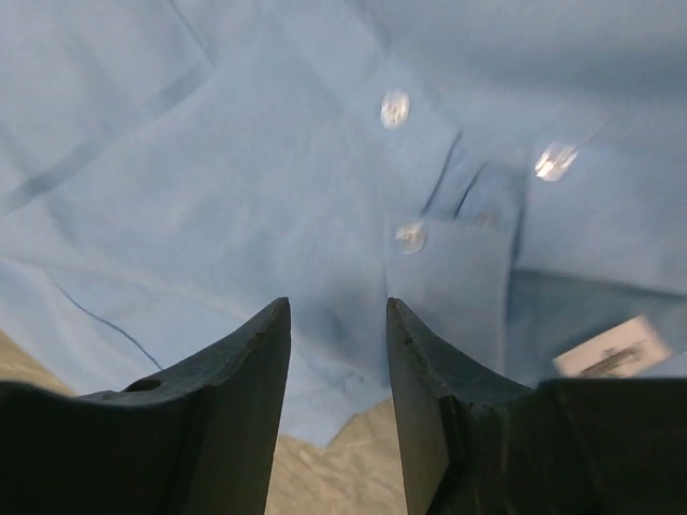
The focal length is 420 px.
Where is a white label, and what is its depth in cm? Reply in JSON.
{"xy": [607, 355], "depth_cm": 19.1}
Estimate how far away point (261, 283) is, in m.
0.201
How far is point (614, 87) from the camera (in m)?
0.173
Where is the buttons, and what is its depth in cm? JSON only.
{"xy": [396, 107], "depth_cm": 18.5}
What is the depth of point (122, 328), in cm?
20.6
